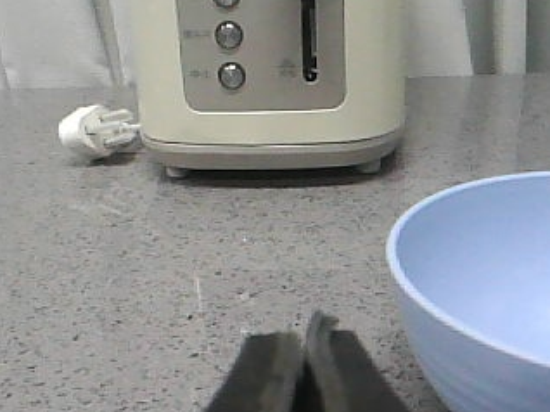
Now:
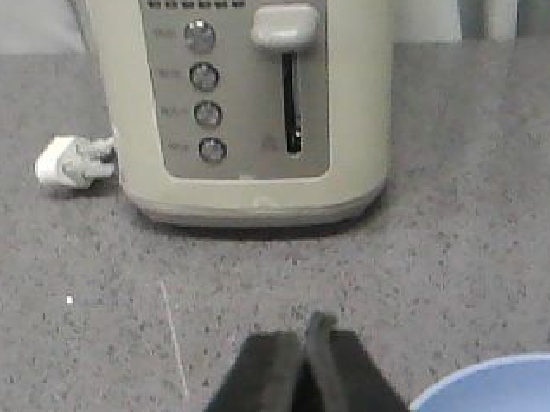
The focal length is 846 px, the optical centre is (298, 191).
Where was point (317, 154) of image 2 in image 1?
[333, 83]
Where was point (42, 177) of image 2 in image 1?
[64, 138]
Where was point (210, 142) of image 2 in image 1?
[229, 67]
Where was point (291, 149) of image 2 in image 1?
[308, 76]
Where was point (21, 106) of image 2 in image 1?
[47, 114]
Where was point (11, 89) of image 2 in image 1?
[38, 105]
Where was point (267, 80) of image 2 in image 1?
out of view
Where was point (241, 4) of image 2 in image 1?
out of view
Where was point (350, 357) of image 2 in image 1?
on the gripper
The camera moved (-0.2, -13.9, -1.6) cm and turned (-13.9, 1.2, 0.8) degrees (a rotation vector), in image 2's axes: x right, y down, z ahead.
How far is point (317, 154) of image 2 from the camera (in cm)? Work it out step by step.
Match in image 1: (333, 83)
Lens distortion: small
Without the rotation = (333, 83) rotated by (13.9, -1.2, -0.8) degrees = (314, -137)
Parallax in y = -137 - 154 = -291 px
Pixels from centre = -137 - 191 = -328 px
Depth = (focal length * move down - pixels from centre * move ahead) / parallax = (846 * (-13.9) - (-328) * (-1.6)) / (-291) = (-11759.4 - 524.8) / (-291) = -12284.2 / (-291) = 42.2 cm
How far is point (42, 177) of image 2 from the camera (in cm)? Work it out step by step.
Match in image 1: (64, 138)
Lens distortion: small
Without the rotation = (64, 138) rotated by (13.9, -1.2, -0.8) degrees = (31, -73)
Parallax in y = -73 - 177 = -250 px
Pixels from centre = -73 - 191 = -264 px
Depth = (focal length * move down - pixels from centre * move ahead) / parallax = (846 * (-13.9) - (-264) * (-1.6)) / (-250) = (-11759.4 - 422.4) / (-250) = -12181.8 / (-250) = 48.7 cm
